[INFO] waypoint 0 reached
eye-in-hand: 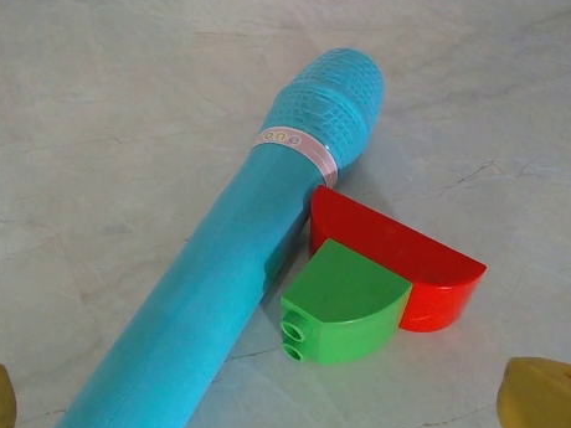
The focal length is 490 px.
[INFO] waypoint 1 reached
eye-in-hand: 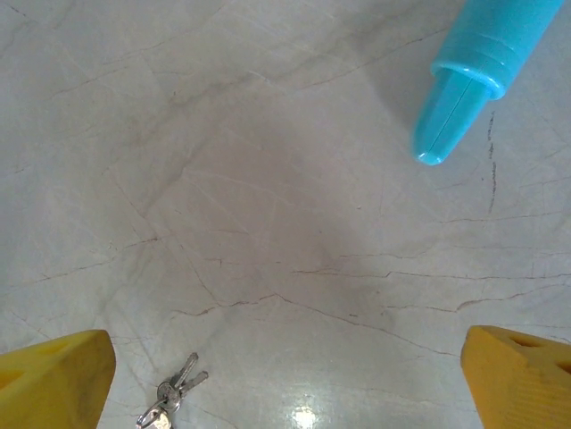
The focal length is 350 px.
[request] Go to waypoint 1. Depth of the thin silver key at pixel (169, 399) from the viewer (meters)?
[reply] It's 0.212 meters away.
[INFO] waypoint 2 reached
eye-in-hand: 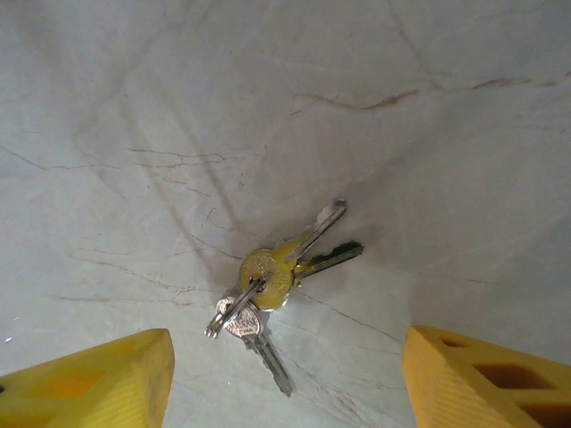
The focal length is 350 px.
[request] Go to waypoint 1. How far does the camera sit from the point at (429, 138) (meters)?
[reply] Close to 0.144 meters.
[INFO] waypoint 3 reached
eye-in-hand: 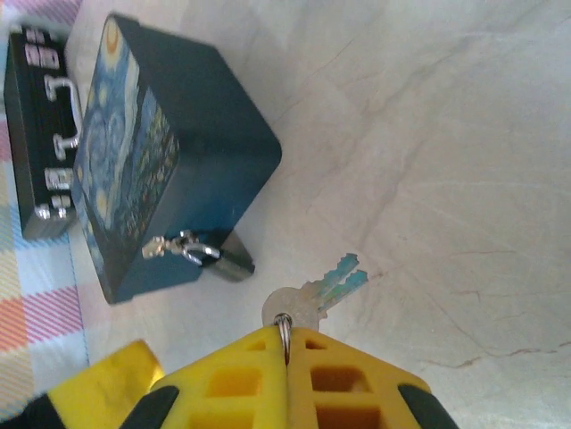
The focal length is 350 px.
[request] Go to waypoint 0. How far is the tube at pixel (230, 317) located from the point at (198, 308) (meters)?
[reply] Close to 0.012 meters.
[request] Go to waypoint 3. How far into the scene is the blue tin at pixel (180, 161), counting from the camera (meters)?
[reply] It's 0.174 meters away.
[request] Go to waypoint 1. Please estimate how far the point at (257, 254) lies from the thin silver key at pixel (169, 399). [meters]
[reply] About 0.107 meters apart.
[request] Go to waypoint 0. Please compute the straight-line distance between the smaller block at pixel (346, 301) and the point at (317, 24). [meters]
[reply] It comes to 0.227 meters.
